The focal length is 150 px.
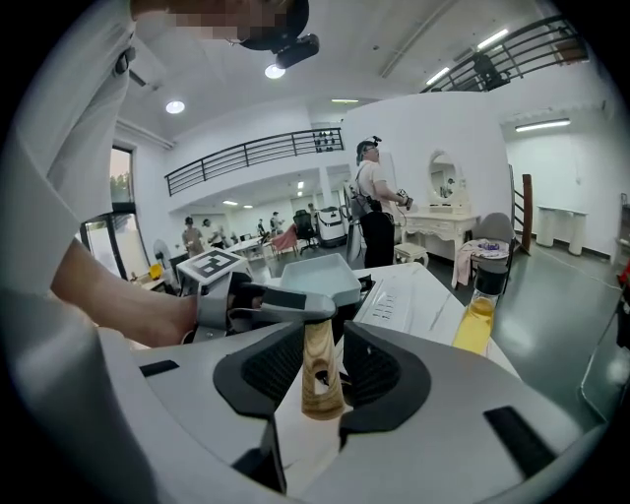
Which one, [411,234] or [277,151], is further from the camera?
[277,151]

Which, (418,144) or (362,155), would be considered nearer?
(362,155)

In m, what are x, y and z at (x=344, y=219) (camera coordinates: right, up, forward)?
(0.642, 0.900, 3.988)

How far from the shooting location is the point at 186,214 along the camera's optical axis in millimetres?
4446

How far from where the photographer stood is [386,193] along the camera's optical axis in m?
1.23

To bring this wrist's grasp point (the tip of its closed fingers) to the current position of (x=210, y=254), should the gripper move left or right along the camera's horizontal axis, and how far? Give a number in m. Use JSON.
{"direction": "left", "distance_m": 0.148}

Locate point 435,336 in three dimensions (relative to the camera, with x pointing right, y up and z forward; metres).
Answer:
(0.245, -0.180, 0.246)

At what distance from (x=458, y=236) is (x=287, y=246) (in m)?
3.58

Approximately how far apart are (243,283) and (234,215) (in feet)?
23.50

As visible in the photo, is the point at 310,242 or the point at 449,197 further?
the point at 310,242

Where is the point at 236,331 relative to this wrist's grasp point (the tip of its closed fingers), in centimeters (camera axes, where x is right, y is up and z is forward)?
(-8.9, -3.8, 3.9)

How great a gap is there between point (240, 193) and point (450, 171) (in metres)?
5.67

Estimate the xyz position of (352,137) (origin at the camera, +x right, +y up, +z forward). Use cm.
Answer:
(87.0, 309.1, 338.8)

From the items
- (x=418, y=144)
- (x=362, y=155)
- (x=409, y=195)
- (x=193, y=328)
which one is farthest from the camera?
(x=409, y=195)

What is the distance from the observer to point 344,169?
467.6cm

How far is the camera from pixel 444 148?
1308 millimetres

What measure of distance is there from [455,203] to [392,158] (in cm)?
150.7

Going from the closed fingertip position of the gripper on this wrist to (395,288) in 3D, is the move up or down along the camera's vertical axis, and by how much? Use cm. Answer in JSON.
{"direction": "down", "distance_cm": 3.3}

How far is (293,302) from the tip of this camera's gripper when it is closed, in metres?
0.06

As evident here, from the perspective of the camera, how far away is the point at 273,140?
3.98 m

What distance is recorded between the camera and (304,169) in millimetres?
4159

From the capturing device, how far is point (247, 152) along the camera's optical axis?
3931 mm

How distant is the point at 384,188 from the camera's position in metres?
1.22

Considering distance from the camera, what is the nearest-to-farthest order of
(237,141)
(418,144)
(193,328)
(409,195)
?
(193,328) → (418,144) → (409,195) → (237,141)

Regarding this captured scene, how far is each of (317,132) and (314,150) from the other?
0.68 metres

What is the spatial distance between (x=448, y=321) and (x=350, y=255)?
1.20 m

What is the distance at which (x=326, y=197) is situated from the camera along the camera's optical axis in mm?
4447
